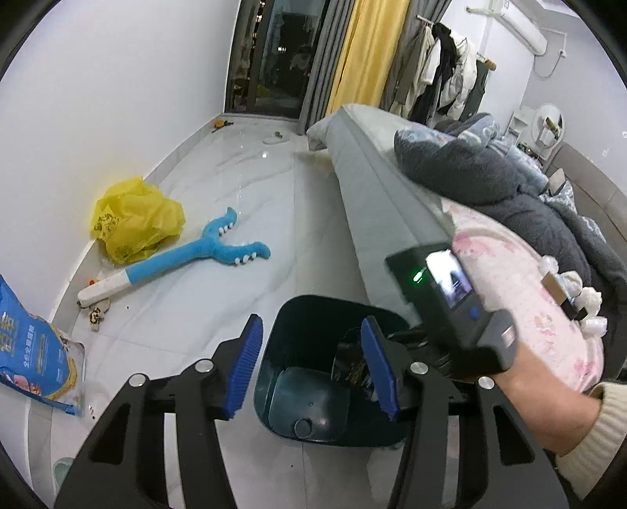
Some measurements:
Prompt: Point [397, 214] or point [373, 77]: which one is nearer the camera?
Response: point [397, 214]

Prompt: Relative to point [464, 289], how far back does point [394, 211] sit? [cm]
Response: 30

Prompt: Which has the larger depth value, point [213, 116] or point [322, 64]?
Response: point [213, 116]

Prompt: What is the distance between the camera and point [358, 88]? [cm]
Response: 153

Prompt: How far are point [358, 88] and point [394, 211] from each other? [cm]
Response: 166

